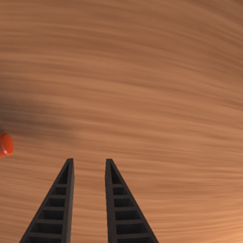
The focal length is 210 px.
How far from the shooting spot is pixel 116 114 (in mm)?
121

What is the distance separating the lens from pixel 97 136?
0.127m

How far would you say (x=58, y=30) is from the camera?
3.61 inches

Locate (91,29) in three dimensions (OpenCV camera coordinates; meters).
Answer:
(-0.013, -0.045, 0.094)

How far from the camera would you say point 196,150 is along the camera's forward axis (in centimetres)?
14.5

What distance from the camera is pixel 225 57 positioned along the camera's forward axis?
11.1 centimetres

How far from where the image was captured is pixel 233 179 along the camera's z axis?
173mm

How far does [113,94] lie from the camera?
0.114m

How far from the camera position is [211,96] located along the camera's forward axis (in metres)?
0.123

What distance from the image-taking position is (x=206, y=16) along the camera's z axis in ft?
0.318
